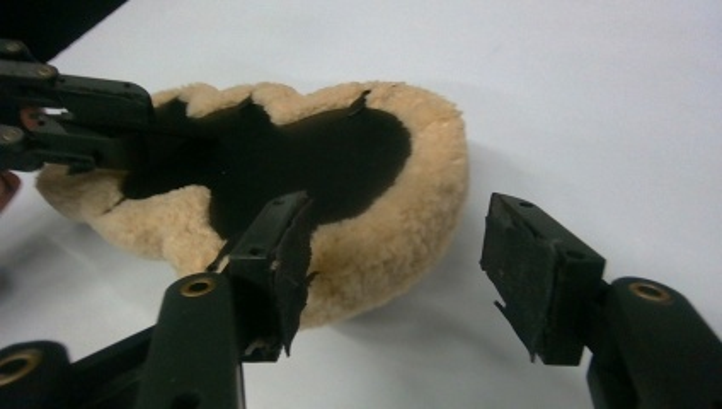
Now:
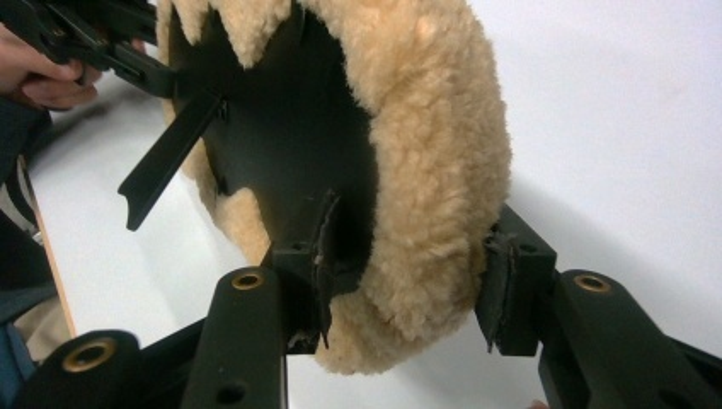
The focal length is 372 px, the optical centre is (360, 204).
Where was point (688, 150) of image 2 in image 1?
[521, 90]
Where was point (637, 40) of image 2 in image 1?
[460, 18]
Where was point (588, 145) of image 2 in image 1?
hidden
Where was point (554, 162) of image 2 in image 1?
hidden
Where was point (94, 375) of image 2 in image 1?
on the gripper
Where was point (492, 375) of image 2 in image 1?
[414, 336]
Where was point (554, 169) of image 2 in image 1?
hidden
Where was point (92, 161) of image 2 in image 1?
out of view
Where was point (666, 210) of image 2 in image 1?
[519, 141]
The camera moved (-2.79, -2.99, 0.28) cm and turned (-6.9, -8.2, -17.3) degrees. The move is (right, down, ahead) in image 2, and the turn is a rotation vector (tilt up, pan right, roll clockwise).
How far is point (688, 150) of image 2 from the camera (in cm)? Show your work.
In image 1: (521, 90)
Lens distortion: small
Corrected for the turn = (521, 90) rotated by (6.9, 8.2, 17.3) degrees = (635, 97)
Parallax in x = 635 - 688 = -53 px
Pixels from centre = 635 - 360 = 275 px
Depth = (focal length × move right - pixels from centre × move ahead) / parallax = (372 × (-2.79) - 275 × 0.28) / (-53) = (-1037.88 - 77) / (-53) = -1114.88 / (-53) = 21.0 cm
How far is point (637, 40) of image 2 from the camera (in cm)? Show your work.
In image 1: (460, 18)
Lens distortion: small
Corrected for the turn = (460, 18) rotated by (6.9, 8.2, 17.3) degrees = (595, -3)
Parallax in y = -3 - 40 = -43 px
Pixels from centre = -3 - 204 = -207 px
Depth = (focal length × move down - pixels from centre × move ahead) / parallax = (372 × (-2.99) - (-207) × 0.28) / (-43) = (-1112.28 - (-57.96)) / (-43) = -1054.32 / (-43) = 24.5 cm
